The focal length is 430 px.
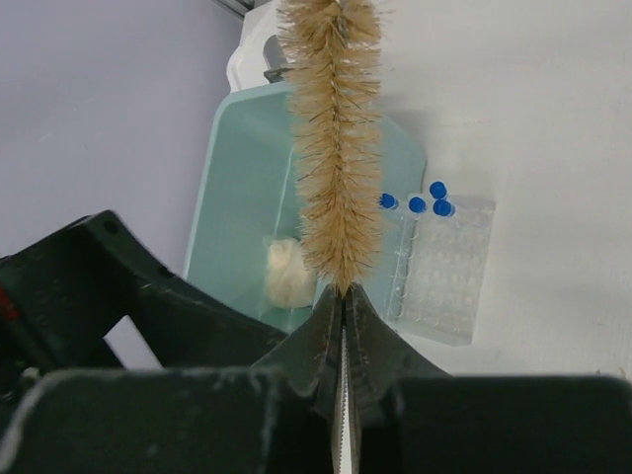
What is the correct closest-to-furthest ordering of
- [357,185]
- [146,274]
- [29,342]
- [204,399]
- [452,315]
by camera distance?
[204,399], [357,185], [29,342], [146,274], [452,315]

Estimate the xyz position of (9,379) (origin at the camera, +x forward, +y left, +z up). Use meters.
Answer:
(0.175, 0.119, -0.056)

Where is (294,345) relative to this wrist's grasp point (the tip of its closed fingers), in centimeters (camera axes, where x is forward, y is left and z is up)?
(-5.9, 1.5, -0.4)

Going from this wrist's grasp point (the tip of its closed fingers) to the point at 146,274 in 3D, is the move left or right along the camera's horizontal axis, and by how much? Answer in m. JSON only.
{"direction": "left", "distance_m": 0.089}

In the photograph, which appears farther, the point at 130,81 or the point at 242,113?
the point at 130,81

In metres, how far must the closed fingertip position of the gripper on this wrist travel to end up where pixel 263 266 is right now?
0.38

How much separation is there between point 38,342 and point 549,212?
0.36 metres

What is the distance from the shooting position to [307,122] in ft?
0.38

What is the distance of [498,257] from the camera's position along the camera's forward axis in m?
0.37

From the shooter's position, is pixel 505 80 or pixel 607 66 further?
pixel 505 80

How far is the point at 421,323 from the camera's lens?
416 millimetres

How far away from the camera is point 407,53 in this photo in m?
0.49

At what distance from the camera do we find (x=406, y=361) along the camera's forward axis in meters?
0.08

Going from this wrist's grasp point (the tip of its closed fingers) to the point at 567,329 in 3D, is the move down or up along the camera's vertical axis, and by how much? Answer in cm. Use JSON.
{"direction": "down", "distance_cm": 5.5}

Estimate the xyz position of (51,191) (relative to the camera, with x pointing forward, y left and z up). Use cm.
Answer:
(61.9, 36.5, 6.4)

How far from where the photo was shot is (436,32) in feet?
1.53

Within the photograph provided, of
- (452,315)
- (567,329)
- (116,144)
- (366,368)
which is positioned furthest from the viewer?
(116,144)

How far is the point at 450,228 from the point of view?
41.0 centimetres

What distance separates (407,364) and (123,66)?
28.25 inches

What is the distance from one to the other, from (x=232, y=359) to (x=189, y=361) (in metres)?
0.02

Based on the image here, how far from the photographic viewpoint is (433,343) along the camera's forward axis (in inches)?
15.96

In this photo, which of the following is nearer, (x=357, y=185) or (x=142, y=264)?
(x=357, y=185)

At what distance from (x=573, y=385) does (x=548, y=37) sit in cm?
44.0

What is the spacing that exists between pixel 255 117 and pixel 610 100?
1.110 feet

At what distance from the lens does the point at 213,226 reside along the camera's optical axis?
477 millimetres

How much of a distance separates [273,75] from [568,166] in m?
0.29

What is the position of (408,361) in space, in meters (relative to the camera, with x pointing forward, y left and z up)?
(0.078, -0.017, -0.023)
